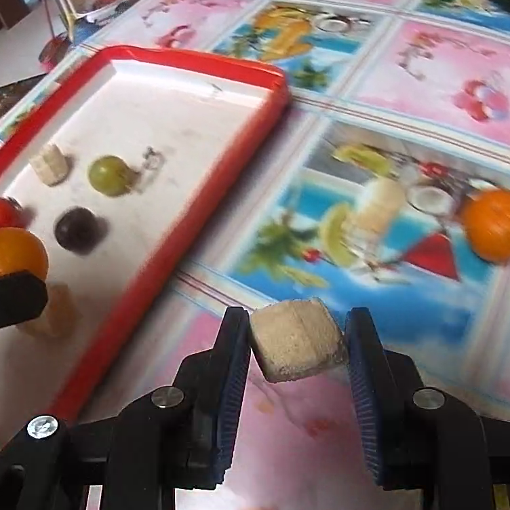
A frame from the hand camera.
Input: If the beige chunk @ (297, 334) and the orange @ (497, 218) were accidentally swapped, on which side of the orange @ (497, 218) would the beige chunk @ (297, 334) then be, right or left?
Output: right
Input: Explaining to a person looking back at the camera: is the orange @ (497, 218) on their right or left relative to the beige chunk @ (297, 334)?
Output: left
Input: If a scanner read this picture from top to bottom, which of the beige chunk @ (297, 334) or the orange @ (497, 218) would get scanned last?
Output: the beige chunk
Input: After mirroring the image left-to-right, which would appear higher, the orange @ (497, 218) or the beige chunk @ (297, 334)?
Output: the orange
